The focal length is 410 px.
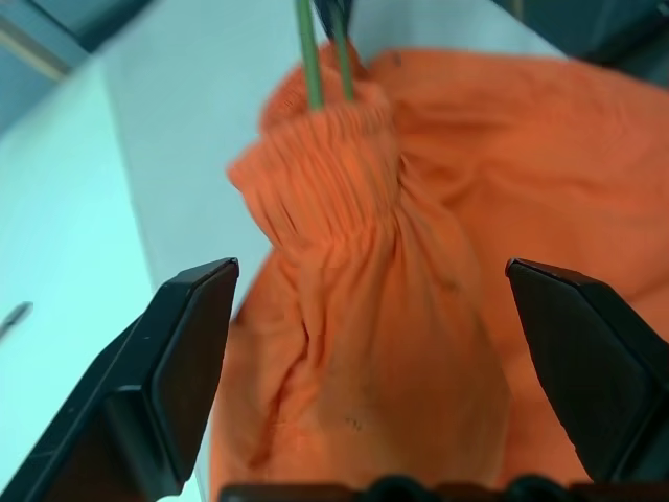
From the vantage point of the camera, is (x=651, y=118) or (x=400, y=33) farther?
(x=400, y=33)

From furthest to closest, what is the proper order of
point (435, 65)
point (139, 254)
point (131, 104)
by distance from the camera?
point (131, 104) > point (139, 254) > point (435, 65)

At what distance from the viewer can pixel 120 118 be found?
1.635 ft

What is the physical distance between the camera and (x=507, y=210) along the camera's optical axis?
0.24 m

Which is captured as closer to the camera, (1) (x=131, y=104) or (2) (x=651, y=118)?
(2) (x=651, y=118)

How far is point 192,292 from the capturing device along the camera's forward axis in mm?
78

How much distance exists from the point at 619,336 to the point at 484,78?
239 millimetres

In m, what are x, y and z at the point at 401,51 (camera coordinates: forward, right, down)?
(0.308, 0.053, -0.150)

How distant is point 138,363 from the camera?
6.3cm

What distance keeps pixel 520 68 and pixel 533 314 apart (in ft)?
0.71

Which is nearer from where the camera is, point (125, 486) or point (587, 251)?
point (125, 486)

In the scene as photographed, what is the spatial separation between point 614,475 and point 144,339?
0.264 ft

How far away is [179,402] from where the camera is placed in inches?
2.69

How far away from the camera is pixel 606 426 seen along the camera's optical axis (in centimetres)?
7.0

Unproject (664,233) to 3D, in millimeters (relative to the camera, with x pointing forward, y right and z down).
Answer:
(201, 165, -9)

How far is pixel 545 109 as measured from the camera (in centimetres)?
24.4

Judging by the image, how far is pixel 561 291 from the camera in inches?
3.25

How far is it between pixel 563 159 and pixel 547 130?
22mm

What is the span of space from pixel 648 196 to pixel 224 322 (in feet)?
0.74

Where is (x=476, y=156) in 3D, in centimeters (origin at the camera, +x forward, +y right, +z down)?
(25.8, 9.1, -6.0)

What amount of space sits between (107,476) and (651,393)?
8.1 cm

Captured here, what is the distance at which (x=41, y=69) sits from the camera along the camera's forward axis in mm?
634

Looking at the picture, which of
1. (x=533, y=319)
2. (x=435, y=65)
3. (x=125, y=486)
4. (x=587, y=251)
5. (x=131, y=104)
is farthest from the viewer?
(x=131, y=104)
